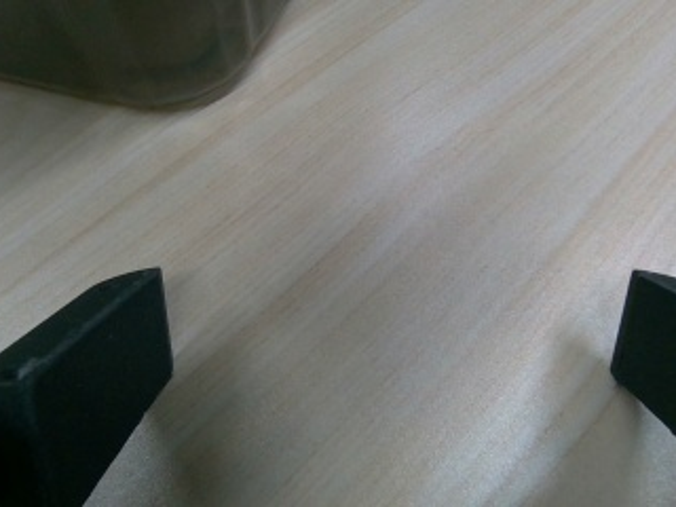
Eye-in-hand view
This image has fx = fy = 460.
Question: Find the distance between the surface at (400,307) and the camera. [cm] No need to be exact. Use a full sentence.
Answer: The distance from the camera to the surface at (400,307) is 10 cm.

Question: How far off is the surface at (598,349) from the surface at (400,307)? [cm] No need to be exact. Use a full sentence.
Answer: The estimated distance from the surface at (598,349) to the surface at (400,307) is 4 cm.

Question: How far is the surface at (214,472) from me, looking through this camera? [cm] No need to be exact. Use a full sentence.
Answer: From the lens, the surface at (214,472) is about 9 cm away.

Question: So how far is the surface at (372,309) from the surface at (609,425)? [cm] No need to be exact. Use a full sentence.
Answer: Taking depth into account, the surface at (372,309) and the surface at (609,425) are 5 cm apart.

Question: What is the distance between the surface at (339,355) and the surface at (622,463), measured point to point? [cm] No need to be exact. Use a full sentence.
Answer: distance from the surface at (339,355) to the surface at (622,463) is roughly 6 cm

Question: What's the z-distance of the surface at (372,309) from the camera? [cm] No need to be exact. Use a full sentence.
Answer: Relative to the camera, the surface at (372,309) sits at a depth of 10 cm.

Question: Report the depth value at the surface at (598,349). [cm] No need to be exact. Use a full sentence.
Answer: The camera is separated from the surface at (598,349) by 10 cm.

